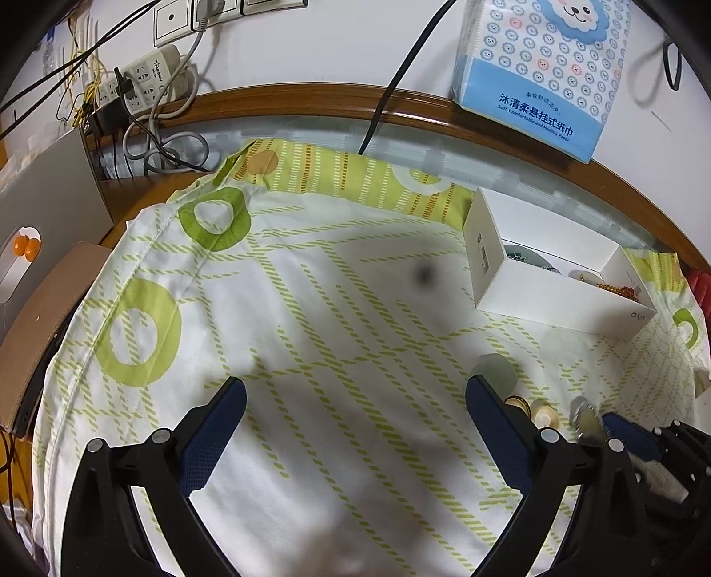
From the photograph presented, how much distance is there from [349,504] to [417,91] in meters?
0.354

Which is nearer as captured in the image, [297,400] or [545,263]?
[297,400]

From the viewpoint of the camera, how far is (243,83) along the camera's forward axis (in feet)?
0.811

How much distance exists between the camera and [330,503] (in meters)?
0.094

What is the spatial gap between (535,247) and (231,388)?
26.6 centimetres

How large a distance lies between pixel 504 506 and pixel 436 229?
20.5 cm

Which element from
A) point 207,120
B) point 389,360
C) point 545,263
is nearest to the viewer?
point 389,360

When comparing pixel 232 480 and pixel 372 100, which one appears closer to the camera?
pixel 232 480

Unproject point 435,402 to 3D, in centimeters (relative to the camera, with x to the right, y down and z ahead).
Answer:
(4.0, 5.0, 12.7)

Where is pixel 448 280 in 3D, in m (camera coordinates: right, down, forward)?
(0.063, -0.015, 0.181)

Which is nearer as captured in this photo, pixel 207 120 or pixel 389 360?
pixel 389 360

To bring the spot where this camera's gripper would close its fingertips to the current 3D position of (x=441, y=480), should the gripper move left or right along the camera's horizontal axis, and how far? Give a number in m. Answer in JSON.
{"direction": "right", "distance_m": 0.039}

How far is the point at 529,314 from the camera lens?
162 mm

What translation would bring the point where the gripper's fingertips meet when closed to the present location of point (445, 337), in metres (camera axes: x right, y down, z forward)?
(0.052, -0.014, 0.021)

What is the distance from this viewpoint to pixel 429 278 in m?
0.180

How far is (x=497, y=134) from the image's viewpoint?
0.212m

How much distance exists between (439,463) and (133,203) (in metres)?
0.427

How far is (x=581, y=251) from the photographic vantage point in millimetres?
204

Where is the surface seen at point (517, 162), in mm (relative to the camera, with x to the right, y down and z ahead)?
(192, -167, 254)

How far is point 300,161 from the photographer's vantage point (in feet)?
0.802

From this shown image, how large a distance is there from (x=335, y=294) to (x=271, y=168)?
0.164 metres

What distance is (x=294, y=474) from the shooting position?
10.1cm

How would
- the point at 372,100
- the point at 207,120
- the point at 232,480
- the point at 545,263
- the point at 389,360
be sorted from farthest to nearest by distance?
the point at 207,120
the point at 372,100
the point at 545,263
the point at 389,360
the point at 232,480

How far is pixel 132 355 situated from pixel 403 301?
0.557ft

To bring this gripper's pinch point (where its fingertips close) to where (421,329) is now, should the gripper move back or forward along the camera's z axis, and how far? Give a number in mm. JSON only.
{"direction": "forward", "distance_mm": 24}

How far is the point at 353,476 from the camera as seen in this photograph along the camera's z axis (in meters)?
0.103

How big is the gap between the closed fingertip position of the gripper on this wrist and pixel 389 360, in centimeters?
2.0
